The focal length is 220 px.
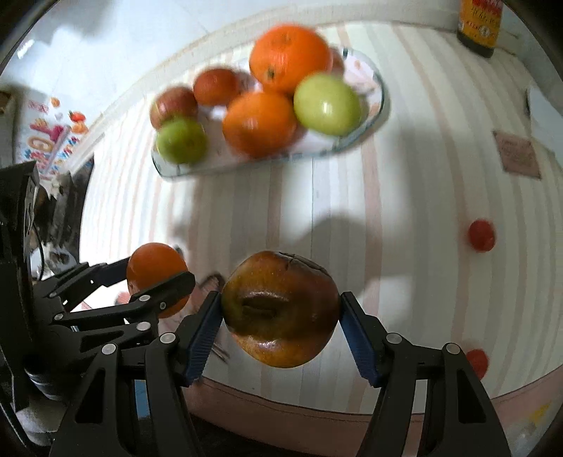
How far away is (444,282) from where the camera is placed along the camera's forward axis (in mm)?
132

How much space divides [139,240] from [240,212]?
17.5 centimetres

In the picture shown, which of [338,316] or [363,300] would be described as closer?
[338,316]

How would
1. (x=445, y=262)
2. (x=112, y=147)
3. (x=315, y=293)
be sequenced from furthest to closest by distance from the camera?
(x=112, y=147) → (x=445, y=262) → (x=315, y=293)

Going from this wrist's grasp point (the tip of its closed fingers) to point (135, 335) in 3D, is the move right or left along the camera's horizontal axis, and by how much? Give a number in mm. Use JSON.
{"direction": "left", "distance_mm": 65}

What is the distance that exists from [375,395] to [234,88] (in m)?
0.329

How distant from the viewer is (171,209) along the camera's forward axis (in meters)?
0.242

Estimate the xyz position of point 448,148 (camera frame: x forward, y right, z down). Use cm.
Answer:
(13.8, 15.0, -8.1)

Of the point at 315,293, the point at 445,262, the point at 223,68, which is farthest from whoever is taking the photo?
the point at 223,68

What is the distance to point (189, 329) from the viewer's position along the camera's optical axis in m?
0.073

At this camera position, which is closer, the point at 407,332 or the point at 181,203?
the point at 407,332

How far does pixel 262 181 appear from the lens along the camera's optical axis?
0.199 meters

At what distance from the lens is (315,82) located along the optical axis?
12.4 centimetres

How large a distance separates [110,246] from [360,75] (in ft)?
1.446

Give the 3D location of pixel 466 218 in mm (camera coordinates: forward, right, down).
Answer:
(129, 152, -17)

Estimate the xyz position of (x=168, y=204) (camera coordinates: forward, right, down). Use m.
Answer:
(0.245, -0.139, -0.044)

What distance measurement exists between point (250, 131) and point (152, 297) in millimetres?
136

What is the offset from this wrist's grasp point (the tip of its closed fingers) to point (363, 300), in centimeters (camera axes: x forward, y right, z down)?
(2.6, 6.3, 1.1)

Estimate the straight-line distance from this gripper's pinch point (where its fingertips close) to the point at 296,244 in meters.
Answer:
0.062

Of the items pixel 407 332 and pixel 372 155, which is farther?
pixel 372 155

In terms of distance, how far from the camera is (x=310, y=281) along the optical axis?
0.088 metres

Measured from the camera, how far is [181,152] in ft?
0.615

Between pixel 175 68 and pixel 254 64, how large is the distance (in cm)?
27.2

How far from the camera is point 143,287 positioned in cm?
13.4

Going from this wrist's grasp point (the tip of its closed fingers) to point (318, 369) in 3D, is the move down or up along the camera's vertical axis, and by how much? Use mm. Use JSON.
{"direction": "down", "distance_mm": 75}

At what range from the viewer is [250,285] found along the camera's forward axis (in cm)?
9.0

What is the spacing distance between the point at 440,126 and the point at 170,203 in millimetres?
310
